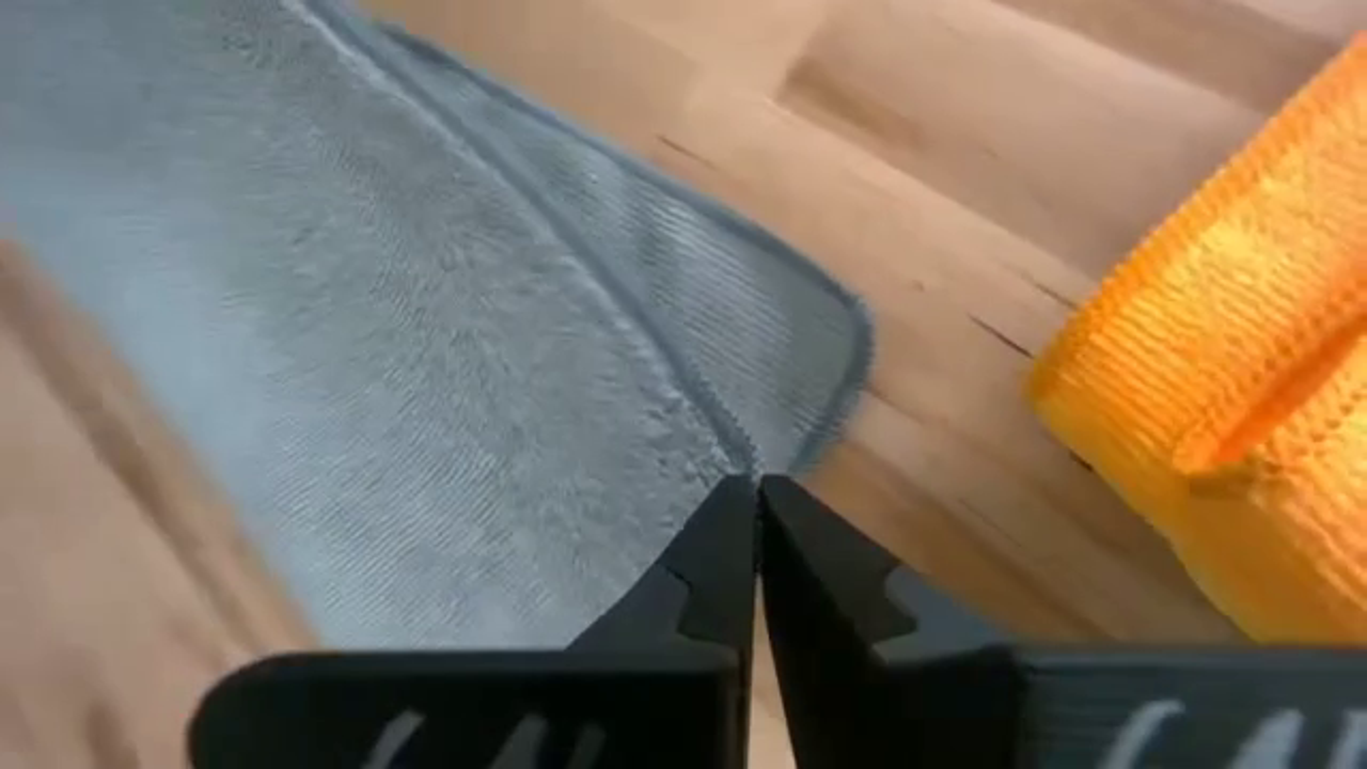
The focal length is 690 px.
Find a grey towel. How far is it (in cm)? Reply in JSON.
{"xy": [466, 342], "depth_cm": 19.6}
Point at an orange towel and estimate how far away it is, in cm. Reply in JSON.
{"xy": [1199, 383], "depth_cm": 10.2}
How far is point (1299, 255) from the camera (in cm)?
10.3
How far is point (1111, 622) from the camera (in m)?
0.136
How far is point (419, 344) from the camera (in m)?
0.202
